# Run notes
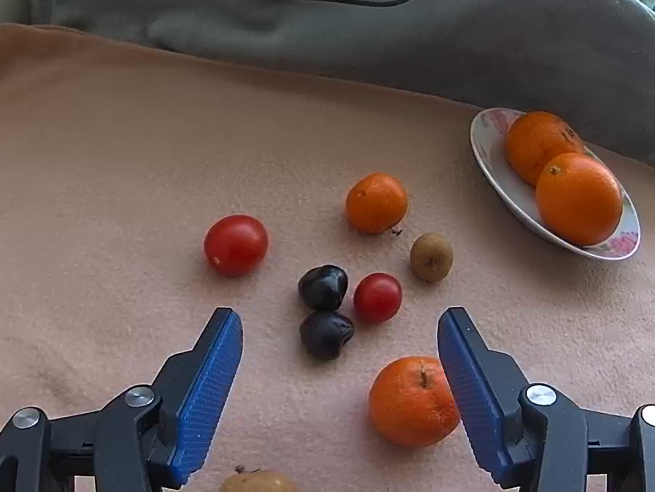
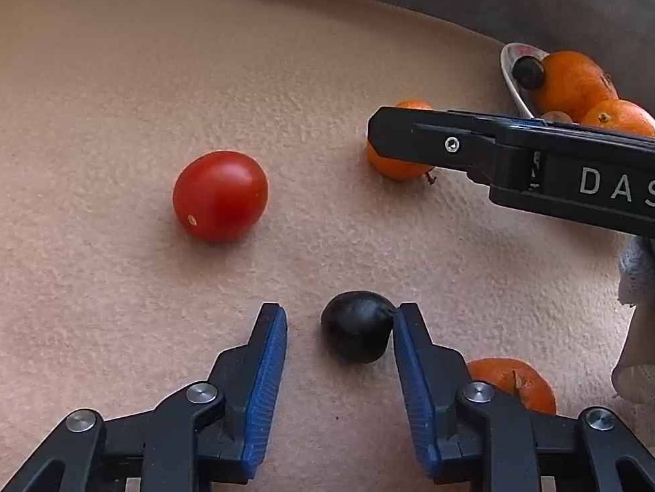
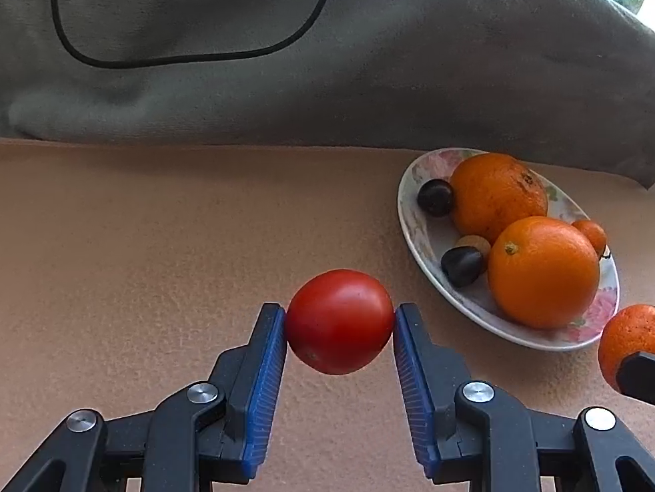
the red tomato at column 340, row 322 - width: 3.2 cm
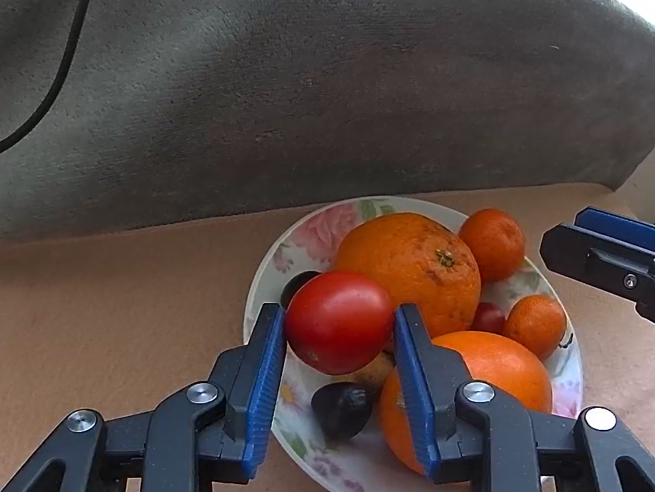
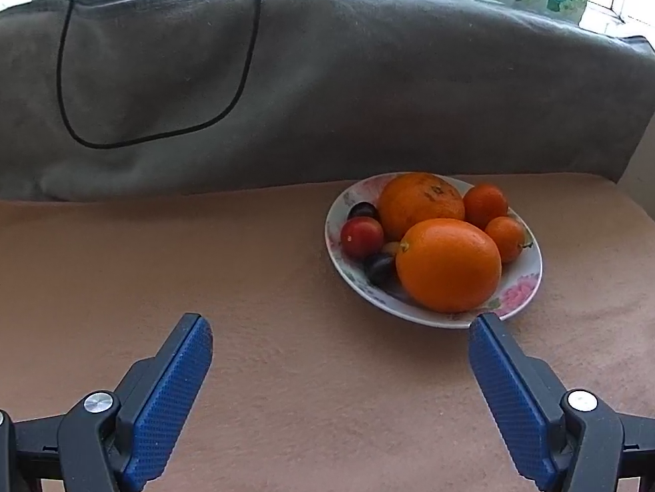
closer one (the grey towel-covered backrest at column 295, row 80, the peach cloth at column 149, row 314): the peach cloth
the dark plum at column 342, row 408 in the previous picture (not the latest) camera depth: 14.6 cm
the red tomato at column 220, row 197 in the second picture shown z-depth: 12.5 cm
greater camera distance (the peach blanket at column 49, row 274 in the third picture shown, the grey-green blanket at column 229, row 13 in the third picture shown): the grey-green blanket
